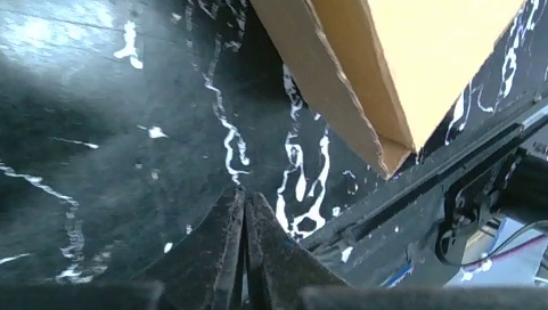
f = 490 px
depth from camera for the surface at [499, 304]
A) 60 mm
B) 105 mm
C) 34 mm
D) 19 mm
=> C
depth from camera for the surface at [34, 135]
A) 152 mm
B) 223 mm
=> A
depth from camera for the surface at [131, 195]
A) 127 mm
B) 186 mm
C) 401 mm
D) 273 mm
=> B
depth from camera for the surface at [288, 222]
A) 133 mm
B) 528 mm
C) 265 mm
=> C
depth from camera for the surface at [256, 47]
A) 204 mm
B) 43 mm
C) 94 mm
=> A
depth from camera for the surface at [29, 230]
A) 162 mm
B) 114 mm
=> A
